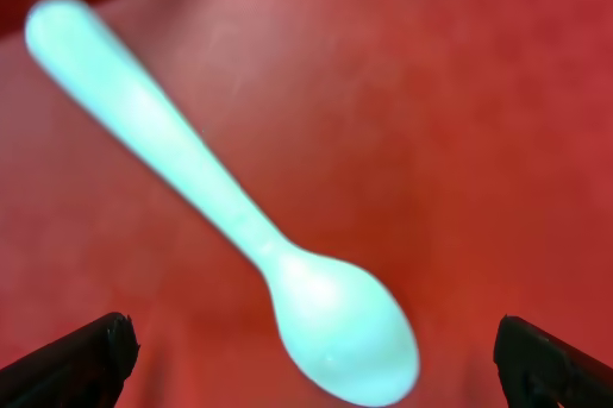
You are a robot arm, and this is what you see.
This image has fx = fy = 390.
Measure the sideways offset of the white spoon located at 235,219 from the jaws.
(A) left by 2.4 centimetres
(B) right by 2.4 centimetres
A
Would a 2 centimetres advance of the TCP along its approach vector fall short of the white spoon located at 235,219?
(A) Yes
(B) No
A
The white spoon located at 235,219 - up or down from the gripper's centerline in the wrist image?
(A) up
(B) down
A
